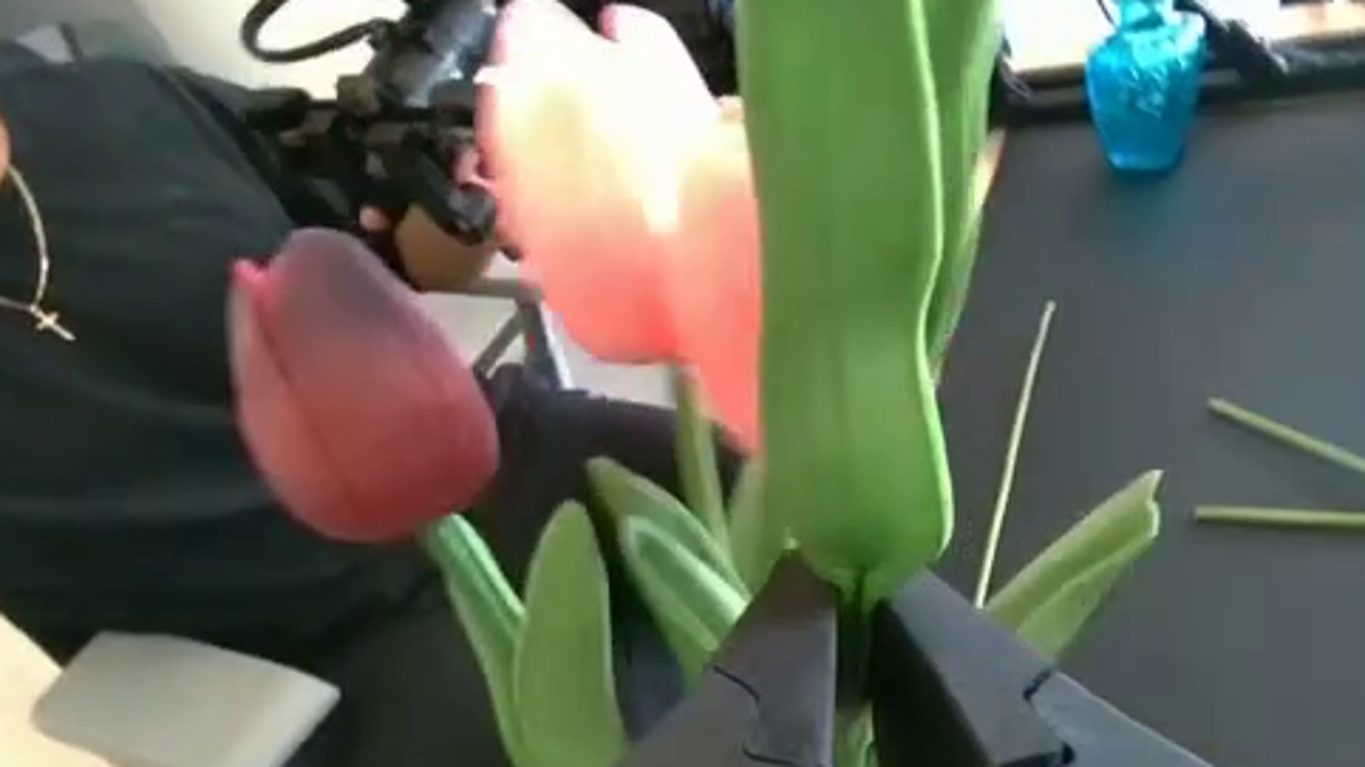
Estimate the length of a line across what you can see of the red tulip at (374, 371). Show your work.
Actual span ≈ 3.2 cm
Endpoints: (246, 440), (446, 334)
Span in pixels = √((446 − 246)² + (440 − 334)²) = 226 px
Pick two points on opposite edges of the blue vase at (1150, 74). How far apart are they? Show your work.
Actual span ≈ 7.7 cm
Endpoints: (1089, 65), (1195, 82)
Span in pixels = √((1195 − 1089)² + (82 − 65)²) = 107 px
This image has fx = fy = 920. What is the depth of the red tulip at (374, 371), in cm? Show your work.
Depth = focal length × actual span ÷ span in pixels = 920 × 3.2 ÷ 226 = 13.0 cm
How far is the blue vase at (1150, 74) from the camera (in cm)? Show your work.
Depth = focal length × actual span ÷ span in pixels = 920 × 7.7 ÷ 107 = 66.2 cm
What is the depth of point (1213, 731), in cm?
37.5
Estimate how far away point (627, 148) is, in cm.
11.4
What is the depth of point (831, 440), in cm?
9.6
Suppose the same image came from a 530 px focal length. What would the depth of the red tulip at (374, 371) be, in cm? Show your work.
Depth = focal length × actual span ÷ span in pixels = 530 × 3.2 ÷ 226 = 7.5 cm
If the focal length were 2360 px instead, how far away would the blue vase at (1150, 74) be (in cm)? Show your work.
Depth = focal length × actual span ÷ span in pixels = 2360 × 7.7 ÷ 107 = 169.8 cm
